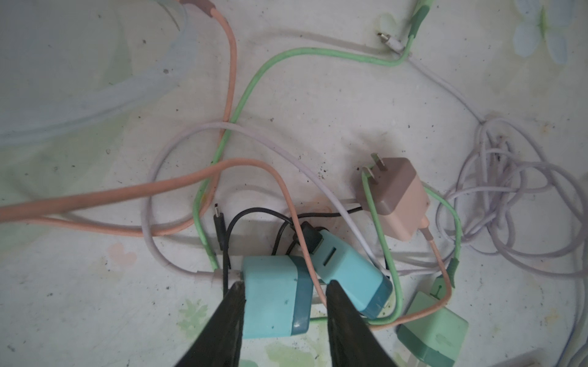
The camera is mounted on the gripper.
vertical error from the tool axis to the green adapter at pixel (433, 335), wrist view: down: 9.3 cm
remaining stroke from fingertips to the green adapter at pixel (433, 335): 3.2 cm
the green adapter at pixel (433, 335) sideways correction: right: 11.9 cm
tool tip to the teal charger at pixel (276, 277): 3.5 cm
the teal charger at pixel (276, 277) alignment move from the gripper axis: left: 0.5 cm, down: 2.2 cm
